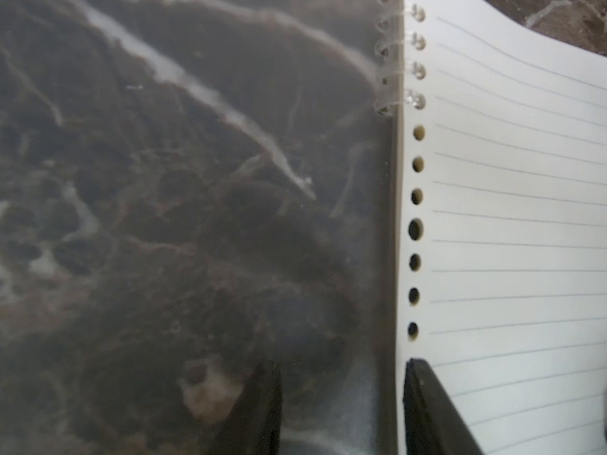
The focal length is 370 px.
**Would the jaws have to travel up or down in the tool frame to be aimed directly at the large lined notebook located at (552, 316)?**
Move the gripper down.

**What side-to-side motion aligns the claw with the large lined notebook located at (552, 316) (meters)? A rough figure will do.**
About 0.08 m right, I think.

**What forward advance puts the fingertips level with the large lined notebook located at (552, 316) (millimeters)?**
Approximately 40 mm.

